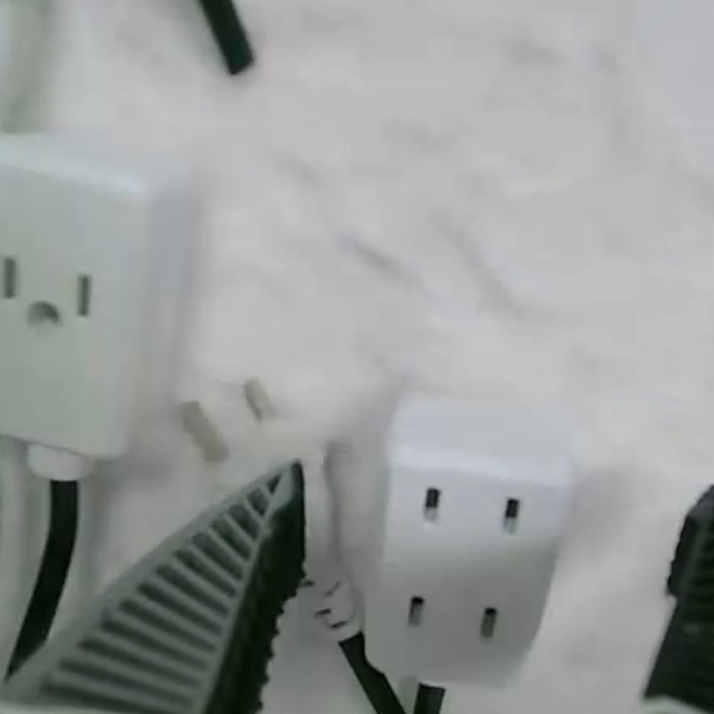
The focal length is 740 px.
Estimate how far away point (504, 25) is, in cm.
11.1
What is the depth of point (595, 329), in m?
0.12
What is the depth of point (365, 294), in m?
0.13
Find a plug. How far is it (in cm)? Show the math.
Location: (477, 476)
Edges: (444, 684), (488, 404)
Size in pixels = sqrt((488 - 444)**2 + (684 - 404)**2) = 283 px
Real size ~ 4.8 cm
Distance = focal length * real size / size in pixels = 740 * 4.8 / 283 = 12.6 cm
